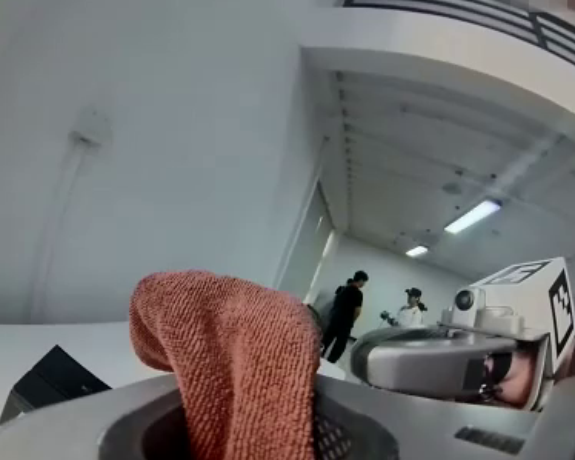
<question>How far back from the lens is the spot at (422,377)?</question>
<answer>0.11 m</answer>
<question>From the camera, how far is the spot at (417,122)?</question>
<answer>1.82 m</answer>
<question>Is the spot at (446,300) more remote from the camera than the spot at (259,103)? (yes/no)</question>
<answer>yes</answer>
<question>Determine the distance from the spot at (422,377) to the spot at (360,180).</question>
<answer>3.44 m</answer>
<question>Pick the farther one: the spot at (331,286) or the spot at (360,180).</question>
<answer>the spot at (331,286)</answer>
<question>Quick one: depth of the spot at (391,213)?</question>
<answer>3.89 m</answer>
